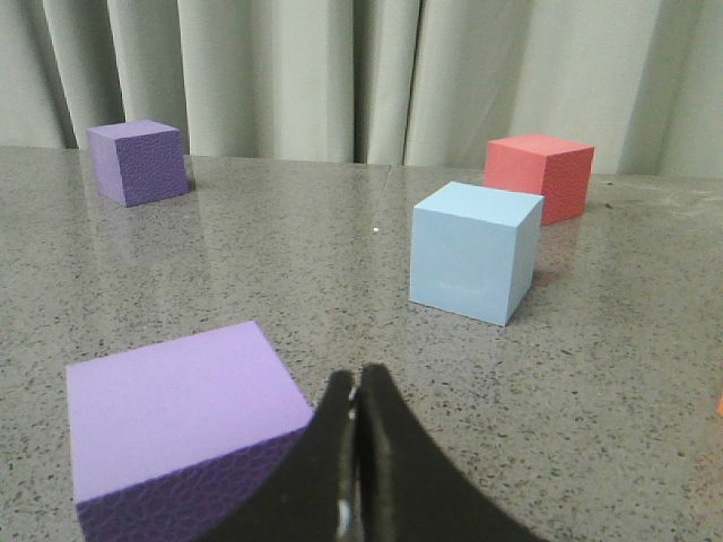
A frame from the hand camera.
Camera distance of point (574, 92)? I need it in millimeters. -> 592 mm.
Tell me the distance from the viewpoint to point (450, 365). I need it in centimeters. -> 28.0 cm.
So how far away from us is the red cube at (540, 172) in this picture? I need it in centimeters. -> 43.9 cm.
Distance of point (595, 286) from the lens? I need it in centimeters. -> 36.1 cm.
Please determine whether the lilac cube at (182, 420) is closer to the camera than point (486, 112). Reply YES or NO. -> YES.
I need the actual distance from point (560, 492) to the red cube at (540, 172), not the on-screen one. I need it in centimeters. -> 28.6 cm.
